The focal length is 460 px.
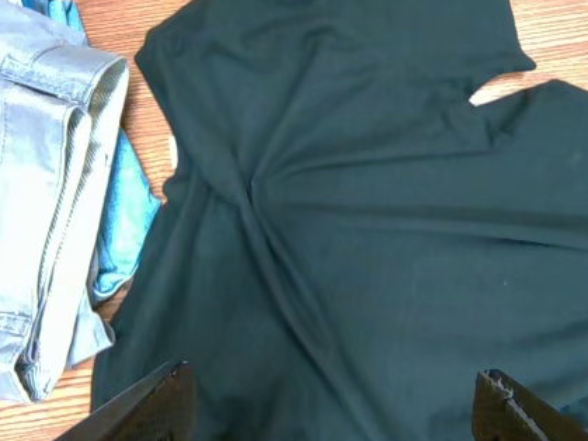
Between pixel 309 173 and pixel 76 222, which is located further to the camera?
pixel 309 173

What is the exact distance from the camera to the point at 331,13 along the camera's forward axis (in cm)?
38.9

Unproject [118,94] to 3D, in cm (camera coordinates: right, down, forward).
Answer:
(-12.8, -9.3, 34.9)

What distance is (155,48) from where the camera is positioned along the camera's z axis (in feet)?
1.288

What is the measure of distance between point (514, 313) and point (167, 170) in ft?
1.014

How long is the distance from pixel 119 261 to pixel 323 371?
7.11 inches

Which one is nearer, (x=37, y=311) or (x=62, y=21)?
(x=37, y=311)

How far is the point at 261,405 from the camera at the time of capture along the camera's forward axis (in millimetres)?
365

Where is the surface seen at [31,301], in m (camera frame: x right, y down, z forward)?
(-0.159, 0.049, 0.293)

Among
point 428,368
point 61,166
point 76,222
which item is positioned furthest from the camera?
point 428,368

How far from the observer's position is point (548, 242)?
1.196ft

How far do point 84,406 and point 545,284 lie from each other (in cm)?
38.5

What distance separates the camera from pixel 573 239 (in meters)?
0.364

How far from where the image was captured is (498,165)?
0.372 meters

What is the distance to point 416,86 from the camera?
1.249 feet

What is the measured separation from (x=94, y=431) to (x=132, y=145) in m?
0.349

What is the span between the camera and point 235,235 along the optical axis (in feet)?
1.238

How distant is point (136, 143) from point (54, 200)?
116mm

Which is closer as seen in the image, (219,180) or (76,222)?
(76,222)

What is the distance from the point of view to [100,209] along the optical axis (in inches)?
12.71

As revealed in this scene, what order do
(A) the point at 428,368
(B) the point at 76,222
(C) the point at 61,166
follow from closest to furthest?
(C) the point at 61,166 → (B) the point at 76,222 → (A) the point at 428,368

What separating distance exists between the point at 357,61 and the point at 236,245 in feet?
0.606

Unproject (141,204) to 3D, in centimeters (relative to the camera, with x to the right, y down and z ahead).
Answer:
(-11.8, -1.3, 36.7)
